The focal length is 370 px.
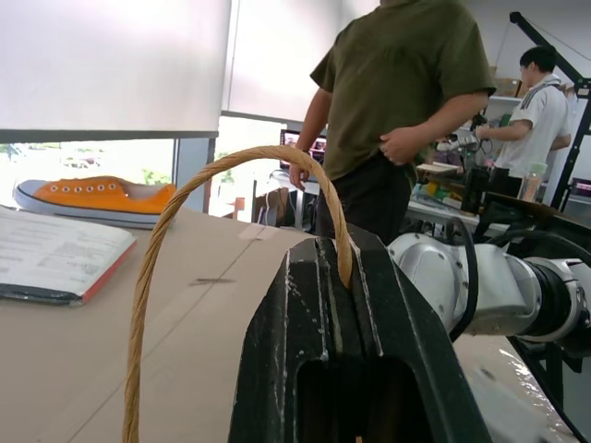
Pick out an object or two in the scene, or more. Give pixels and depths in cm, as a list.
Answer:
- bag handle (174, 200): 9.3 cm

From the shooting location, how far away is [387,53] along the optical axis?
970mm

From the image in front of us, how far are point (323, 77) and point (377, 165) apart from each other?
1.240 feet

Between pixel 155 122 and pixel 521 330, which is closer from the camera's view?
pixel 521 330

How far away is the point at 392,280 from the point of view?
6.8 cm

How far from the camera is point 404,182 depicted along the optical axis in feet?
3.457

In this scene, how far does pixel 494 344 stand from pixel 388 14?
0.904m

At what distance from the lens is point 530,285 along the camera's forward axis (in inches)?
10.12

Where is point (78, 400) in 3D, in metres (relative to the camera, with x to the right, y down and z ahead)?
(-0.167, 0.136, 0.277)

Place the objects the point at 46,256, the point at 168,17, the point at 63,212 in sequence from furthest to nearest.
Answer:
1. the point at 168,17
2. the point at 63,212
3. the point at 46,256

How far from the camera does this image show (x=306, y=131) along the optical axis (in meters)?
1.269

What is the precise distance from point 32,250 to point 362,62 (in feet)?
2.971

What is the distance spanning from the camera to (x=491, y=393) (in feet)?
1.170

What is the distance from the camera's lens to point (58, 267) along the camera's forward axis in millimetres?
422

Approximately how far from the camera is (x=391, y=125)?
100.2 cm

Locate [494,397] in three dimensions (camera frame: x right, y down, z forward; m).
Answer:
(0.192, 0.170, 0.351)

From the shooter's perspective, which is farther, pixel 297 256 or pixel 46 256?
pixel 46 256

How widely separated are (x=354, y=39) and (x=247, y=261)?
783mm
